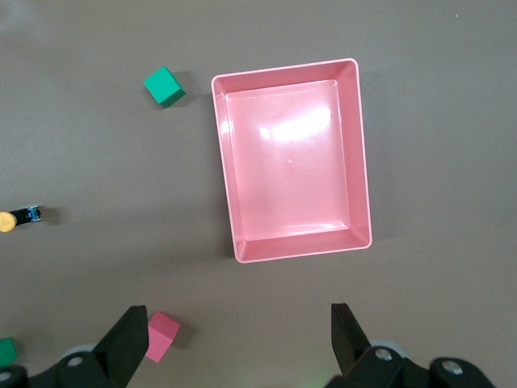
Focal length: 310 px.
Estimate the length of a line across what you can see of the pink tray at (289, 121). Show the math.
Actual size ~ 32.8 cm
Edges: (283, 67), (307, 254)
Size in pixels = sqrt((307 - 283)**2 + (254 - 67)**2) = 189 px
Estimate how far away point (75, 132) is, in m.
0.618
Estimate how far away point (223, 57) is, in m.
0.593
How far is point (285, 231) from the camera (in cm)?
64.2
